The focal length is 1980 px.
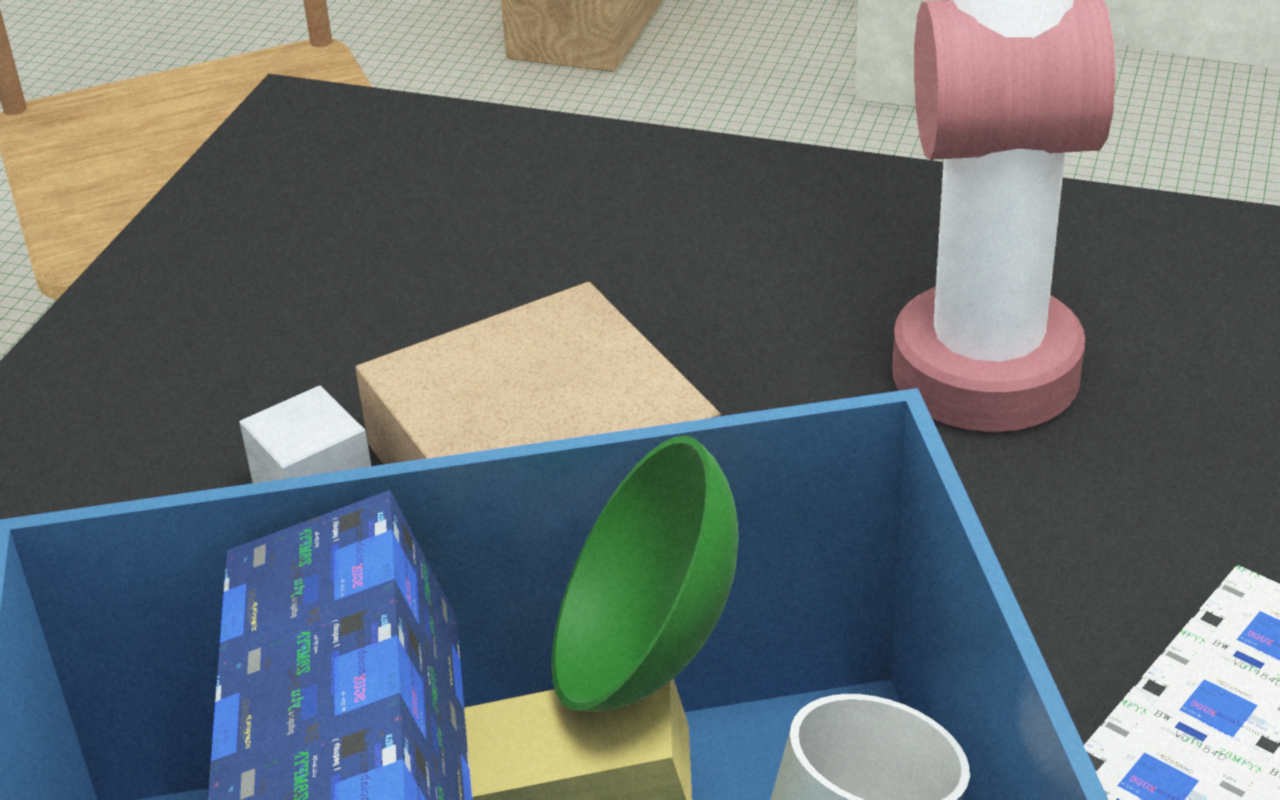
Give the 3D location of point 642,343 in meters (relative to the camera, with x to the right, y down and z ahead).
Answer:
(0.001, -0.030, 1.052)

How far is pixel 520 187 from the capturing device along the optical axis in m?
1.28

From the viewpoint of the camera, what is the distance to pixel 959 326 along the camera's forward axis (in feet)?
3.46

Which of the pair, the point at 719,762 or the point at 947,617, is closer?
the point at 947,617

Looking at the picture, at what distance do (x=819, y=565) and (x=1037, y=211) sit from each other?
24.7cm

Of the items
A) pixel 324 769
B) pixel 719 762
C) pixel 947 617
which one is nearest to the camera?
pixel 324 769

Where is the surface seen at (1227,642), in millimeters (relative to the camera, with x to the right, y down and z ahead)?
(271, 112, 913)

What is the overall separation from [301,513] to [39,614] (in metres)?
0.12

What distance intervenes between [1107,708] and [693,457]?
0.27 meters

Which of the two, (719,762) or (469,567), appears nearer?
(469,567)

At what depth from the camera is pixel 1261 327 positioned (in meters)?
1.13

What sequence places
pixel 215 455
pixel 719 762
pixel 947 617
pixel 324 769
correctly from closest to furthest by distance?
1. pixel 324 769
2. pixel 947 617
3. pixel 719 762
4. pixel 215 455

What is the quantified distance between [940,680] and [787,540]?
0.292ft

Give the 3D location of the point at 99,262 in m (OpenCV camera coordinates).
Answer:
(-0.338, -0.086, 1.234)

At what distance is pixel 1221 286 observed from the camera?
1.16 meters

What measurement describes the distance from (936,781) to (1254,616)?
0.783ft

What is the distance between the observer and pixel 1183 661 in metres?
0.91

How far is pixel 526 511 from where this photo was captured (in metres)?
0.82

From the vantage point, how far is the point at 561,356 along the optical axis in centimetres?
104.6

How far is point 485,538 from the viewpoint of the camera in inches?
32.60

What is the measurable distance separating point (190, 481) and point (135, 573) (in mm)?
261

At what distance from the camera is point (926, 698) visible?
861mm

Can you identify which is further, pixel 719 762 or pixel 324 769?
pixel 719 762
